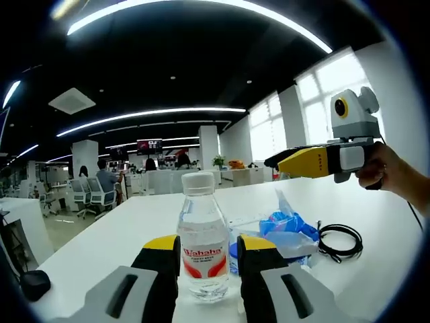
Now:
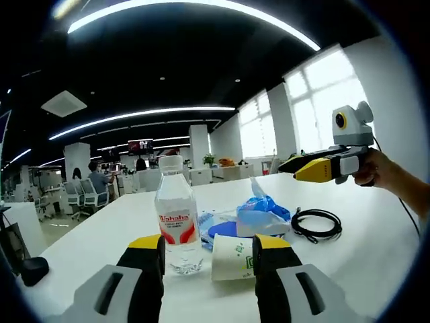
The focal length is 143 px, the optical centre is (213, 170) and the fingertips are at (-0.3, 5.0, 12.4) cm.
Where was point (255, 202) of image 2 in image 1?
[285, 221]
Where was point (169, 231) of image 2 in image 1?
[196, 266]
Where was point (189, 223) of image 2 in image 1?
[220, 257]
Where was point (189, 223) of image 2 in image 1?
[220, 256]
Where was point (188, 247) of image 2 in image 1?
[217, 279]
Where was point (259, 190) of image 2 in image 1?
[286, 205]
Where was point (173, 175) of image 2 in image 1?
[200, 197]
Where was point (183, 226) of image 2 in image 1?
[213, 260]
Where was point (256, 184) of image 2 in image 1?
[283, 199]
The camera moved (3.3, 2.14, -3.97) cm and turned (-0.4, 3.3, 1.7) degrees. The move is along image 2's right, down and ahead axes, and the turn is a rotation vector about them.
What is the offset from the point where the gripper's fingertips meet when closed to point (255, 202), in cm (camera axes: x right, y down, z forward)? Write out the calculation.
Same point in image 1: (285, 221)
Lens distortion: too large to triangulate
Depth by eye ≈ 25.4 cm
Right of the camera ≈ 7.9 cm
Down from the camera ≈ 6.1 cm
From the fingertips = (right, down, depth) − fingertips = (7.9, 6.1, 25.4) − (-0.3, 5.0, 12.4) = (8.2, 1.1, 13.0) cm
Between the fingers? no
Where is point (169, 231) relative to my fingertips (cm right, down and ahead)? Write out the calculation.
Same point in image 1: (196, 266)
Lens distortion: too large to triangulate
Depth by eye ≈ 16.1 cm
Right of the camera ≈ -5.4 cm
Down from the camera ≈ 7.7 cm
From the fingertips = (right, down, depth) − fingertips = (-5.4, 7.7, 16.1) − (-0.3, 5.0, 12.4) = (-5.1, 2.7, 3.7) cm
Between the fingers? no
